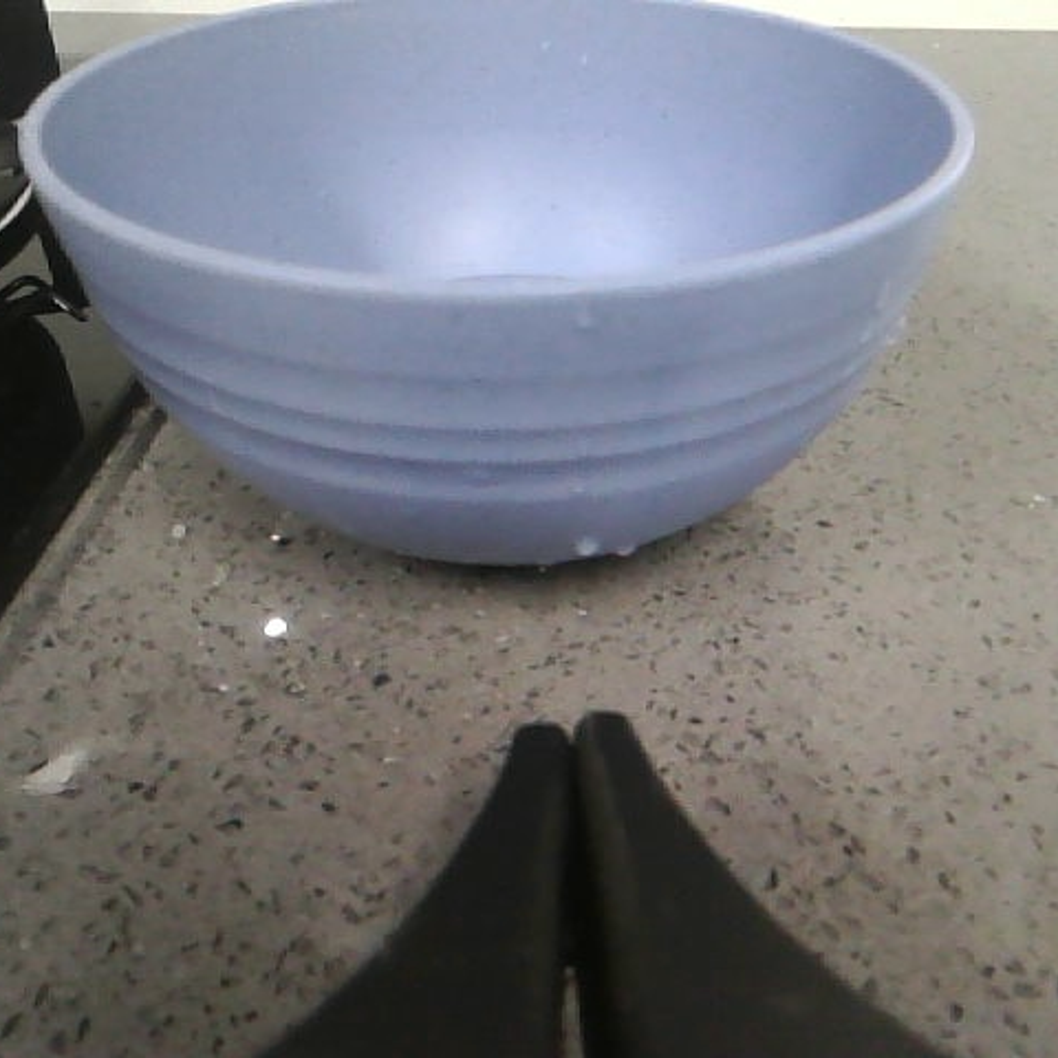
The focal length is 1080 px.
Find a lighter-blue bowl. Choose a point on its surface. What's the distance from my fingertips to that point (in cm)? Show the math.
Where the fingertips would meet: pixel (583, 798), depth ≈ 11.7 cm
Lighter-blue bowl: pixel (327, 188), depth ≈ 24.3 cm
Ahead = object depth - fingertip depth = 24.3 - 11.7 = 12.6 cm
Right of the fingertips ≈ -5.7 cm
Down from the fingertips ≈ -10.3 cm
Total distance = √(ahead² + right² + down²) = √(12.6² + (-5.7)² + (-10.3)²) = 17.2 cm
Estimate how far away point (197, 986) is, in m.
0.134
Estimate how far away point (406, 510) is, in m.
0.153
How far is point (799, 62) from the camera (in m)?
0.219
